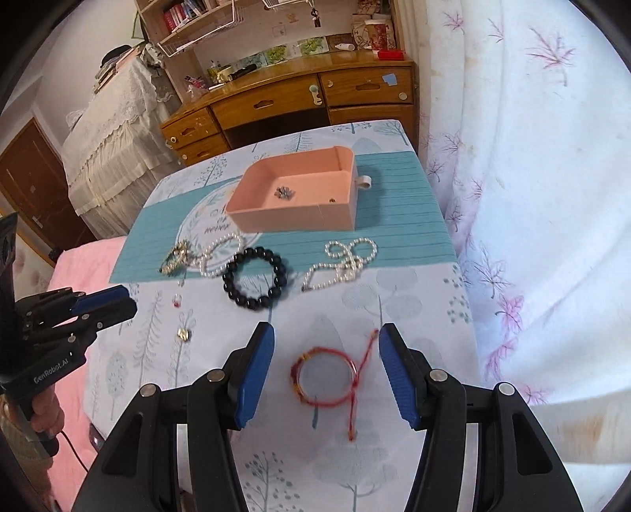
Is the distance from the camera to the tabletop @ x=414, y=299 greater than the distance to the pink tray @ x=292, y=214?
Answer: No.
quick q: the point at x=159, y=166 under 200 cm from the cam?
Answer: Yes.
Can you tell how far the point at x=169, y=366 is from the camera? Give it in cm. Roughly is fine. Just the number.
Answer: 26
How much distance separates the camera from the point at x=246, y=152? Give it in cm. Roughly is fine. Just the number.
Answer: 50
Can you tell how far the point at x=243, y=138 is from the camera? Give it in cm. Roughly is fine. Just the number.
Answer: 96
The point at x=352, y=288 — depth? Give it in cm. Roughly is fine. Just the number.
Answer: 26
